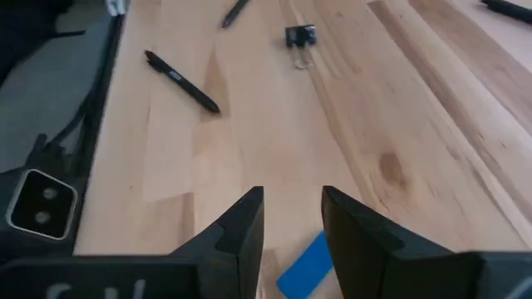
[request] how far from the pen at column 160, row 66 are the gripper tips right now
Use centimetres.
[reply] The pen at column 160, row 66 is 25.7 cm away.
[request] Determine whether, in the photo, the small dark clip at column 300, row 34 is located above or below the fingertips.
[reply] The small dark clip at column 300, row 34 appears above the fingertips in the photo.
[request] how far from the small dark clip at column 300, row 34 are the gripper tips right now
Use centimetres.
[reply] The small dark clip at column 300, row 34 is 23.1 cm away.
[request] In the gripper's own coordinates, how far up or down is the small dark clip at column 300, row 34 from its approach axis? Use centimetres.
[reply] It's 7.0 cm up in the gripper's frame.
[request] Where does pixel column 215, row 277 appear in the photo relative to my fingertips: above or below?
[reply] Pixel column 215, row 277 appears below the fingertips in the photo.
